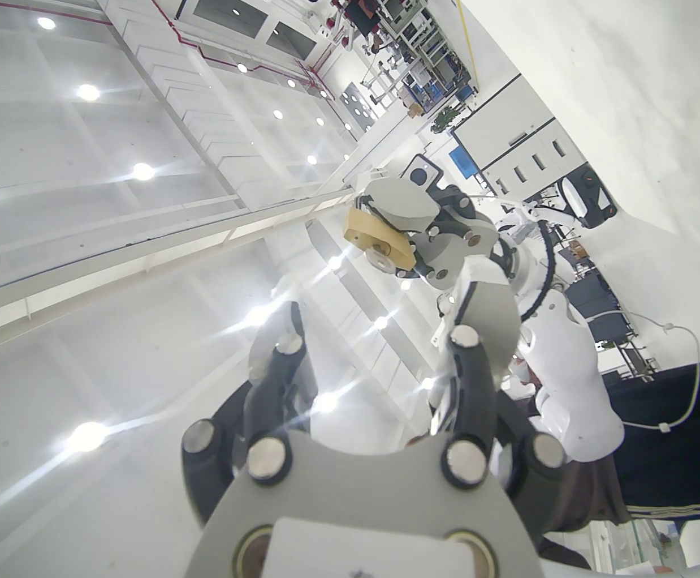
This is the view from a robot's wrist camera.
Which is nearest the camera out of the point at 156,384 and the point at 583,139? The point at 583,139
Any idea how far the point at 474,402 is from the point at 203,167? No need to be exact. 5.0m
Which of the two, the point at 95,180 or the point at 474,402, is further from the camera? The point at 95,180
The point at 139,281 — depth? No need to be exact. 2.8m
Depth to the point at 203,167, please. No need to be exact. 4.1m
